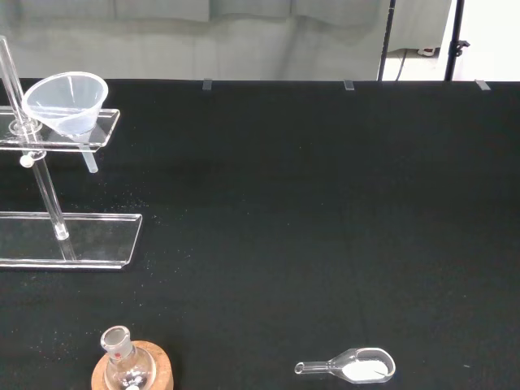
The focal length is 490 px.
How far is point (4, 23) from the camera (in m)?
1.316
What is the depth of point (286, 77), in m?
1.512
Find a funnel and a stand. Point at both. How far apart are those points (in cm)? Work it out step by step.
Funnel: pixel (66, 102), depth ≈ 56.8 cm
Stand: pixel (72, 248), depth ≈ 66.9 cm
Offset in the image plane ≈ 17.9 cm
Depth offset = 66.9 − 56.8 = 10.1 cm
Total distance = √(offset in the image plane² + depth offset²) = √(17.9² + 10.1²) = 20.6 cm
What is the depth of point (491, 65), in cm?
163.8
